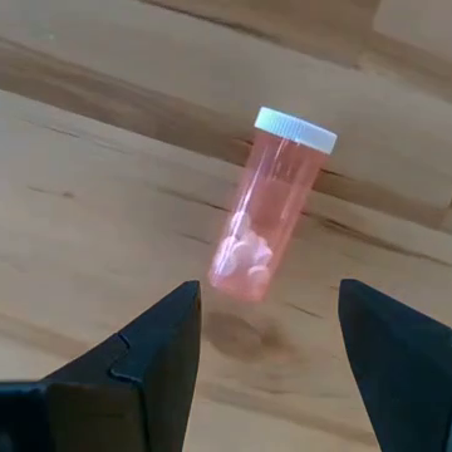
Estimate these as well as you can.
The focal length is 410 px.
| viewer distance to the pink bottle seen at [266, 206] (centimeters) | 14.6 |
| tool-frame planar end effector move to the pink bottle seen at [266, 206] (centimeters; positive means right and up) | [0.0, 1.1] |
